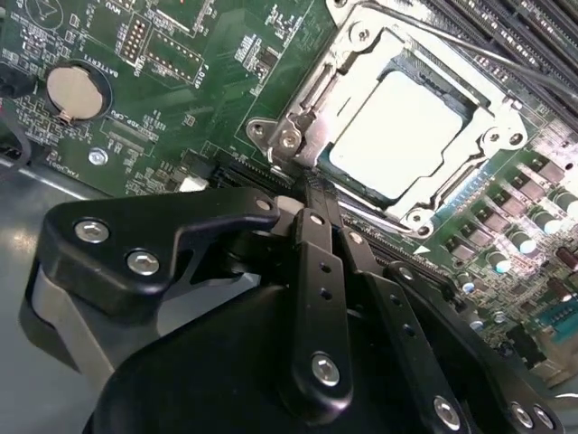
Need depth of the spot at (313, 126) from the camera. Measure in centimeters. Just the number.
14.0

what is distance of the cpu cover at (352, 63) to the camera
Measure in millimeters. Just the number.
129

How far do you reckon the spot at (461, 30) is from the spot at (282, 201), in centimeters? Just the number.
8.9

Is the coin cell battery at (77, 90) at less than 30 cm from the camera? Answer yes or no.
Yes

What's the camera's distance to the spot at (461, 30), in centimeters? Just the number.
12.7

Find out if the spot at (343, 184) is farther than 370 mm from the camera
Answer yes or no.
No

